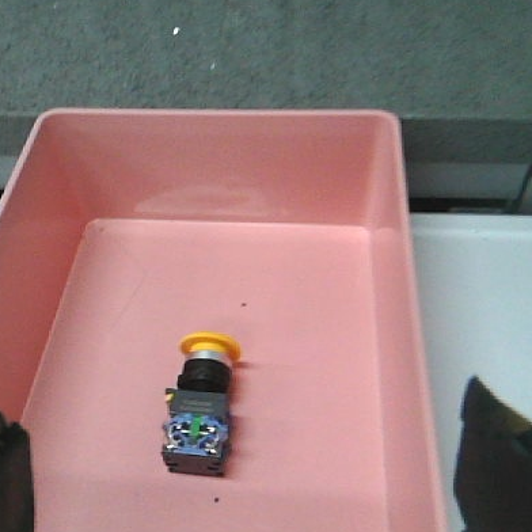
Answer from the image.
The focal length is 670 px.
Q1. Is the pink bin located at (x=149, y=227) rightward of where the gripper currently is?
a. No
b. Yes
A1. a. No

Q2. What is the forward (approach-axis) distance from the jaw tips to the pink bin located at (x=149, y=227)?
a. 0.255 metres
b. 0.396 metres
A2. b. 0.396 metres

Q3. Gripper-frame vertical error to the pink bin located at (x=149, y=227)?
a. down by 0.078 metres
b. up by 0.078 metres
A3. a. down by 0.078 metres

